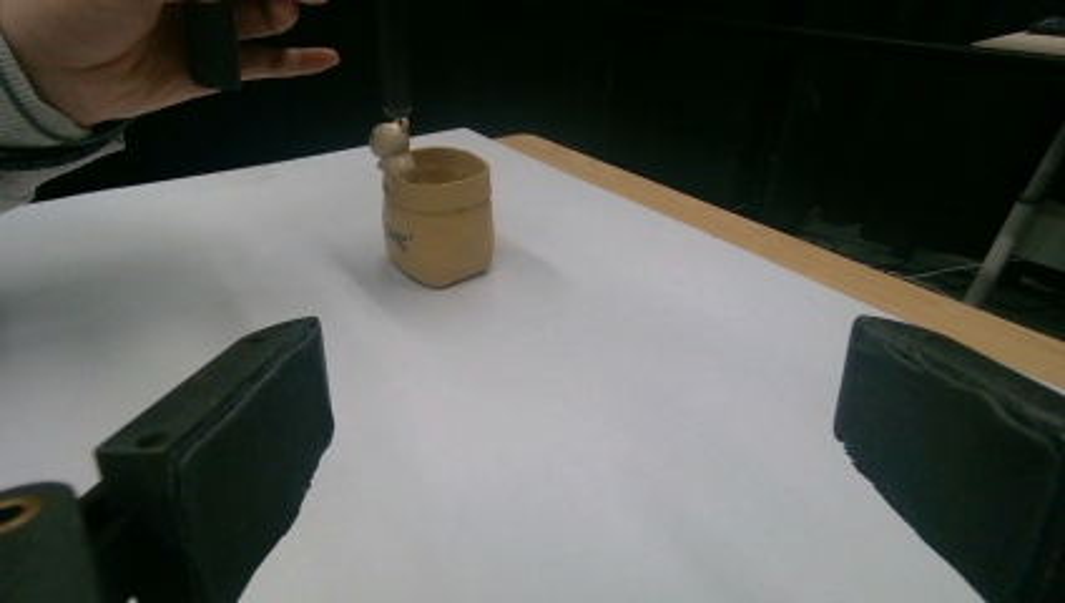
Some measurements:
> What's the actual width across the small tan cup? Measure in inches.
3.0 inches
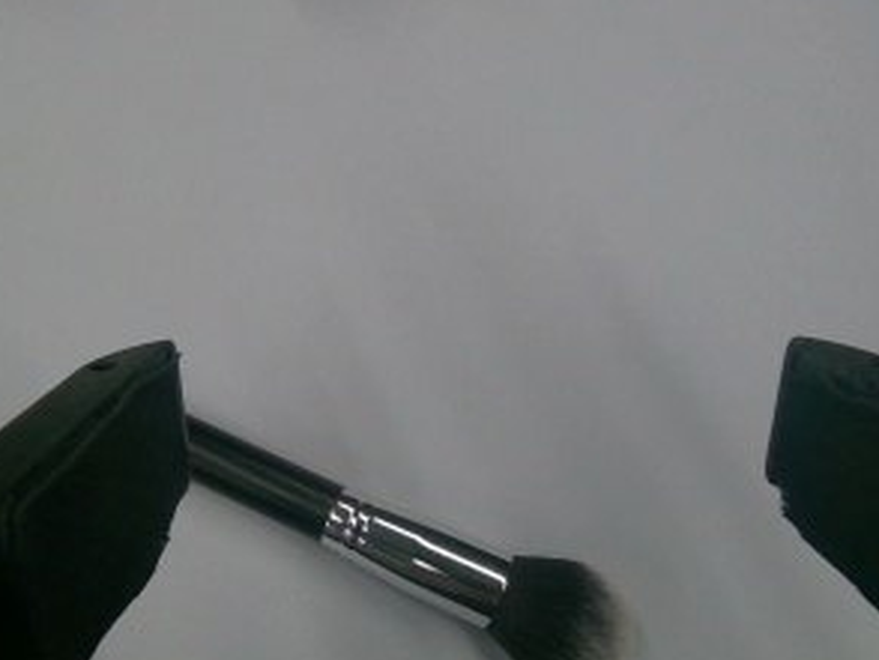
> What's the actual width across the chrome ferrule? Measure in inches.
0.6 inches
